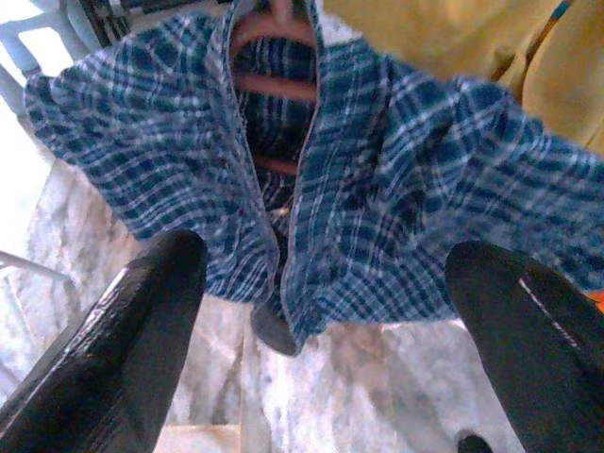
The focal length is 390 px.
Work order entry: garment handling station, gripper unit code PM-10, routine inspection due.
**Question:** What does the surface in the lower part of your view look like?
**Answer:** It is a pale, mottled surface in greyish and pinkish tones, a bit like marble or stone.

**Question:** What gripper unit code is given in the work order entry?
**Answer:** PM-10

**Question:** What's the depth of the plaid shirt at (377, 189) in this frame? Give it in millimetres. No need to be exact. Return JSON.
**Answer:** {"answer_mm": 198}

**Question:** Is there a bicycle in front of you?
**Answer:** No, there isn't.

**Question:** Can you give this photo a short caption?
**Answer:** A blue and white checked garment hangs in front of the gripper's two dark fingers.

